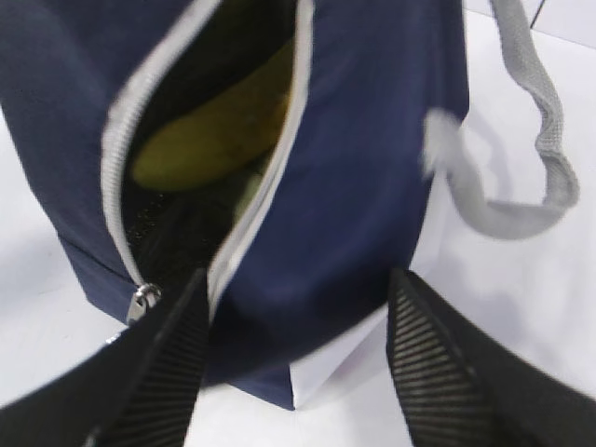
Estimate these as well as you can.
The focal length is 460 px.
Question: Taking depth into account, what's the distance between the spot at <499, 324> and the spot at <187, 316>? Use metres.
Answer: Roughly 0.238 metres.

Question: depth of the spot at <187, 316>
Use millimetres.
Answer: Roughly 99 millimetres.

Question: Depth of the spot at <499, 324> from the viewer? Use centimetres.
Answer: About 28.1 centimetres.

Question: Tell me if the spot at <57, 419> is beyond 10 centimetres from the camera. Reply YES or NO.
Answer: NO

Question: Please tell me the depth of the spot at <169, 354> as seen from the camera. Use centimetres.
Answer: That's 8.8 centimetres.

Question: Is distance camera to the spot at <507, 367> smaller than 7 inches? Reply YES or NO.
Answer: YES

